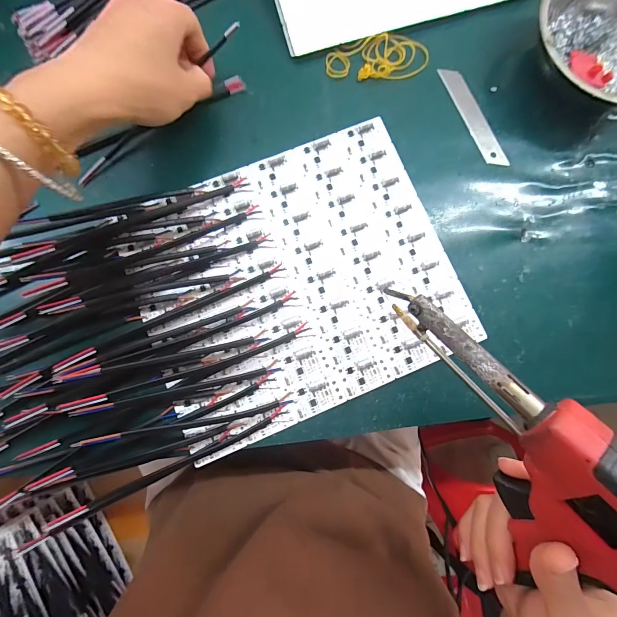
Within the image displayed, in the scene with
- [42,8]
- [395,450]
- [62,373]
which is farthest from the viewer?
[395,450]

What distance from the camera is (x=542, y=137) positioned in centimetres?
28.6

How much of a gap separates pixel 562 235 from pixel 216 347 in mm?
301

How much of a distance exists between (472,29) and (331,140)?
6.46 inches

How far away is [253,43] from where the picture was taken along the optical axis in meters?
0.270

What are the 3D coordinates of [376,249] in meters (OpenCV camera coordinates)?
(0.055, -0.047, 0.259)

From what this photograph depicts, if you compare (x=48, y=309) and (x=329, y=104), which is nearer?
(x=48, y=309)

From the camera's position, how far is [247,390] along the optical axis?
24.0cm

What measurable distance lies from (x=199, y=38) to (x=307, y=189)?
0.133 m

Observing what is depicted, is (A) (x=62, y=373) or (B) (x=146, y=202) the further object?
(B) (x=146, y=202)

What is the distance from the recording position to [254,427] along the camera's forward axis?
237 mm

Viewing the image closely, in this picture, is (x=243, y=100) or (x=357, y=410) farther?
(x=243, y=100)

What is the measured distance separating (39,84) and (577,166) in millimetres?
387

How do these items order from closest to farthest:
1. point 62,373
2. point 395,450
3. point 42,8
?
point 62,373, point 42,8, point 395,450

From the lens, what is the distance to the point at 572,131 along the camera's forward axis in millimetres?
289

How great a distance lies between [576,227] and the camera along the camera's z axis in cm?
27.4

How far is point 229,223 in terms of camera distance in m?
0.256

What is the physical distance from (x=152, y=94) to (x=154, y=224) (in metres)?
0.088

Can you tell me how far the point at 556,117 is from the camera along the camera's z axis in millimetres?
286

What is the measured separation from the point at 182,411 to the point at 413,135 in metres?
0.294

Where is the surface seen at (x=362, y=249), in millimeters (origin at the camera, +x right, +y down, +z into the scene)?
(43, -48, 259)

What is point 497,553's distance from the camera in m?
0.194

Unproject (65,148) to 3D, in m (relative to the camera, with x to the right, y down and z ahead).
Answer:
(-0.128, -0.084, 0.168)
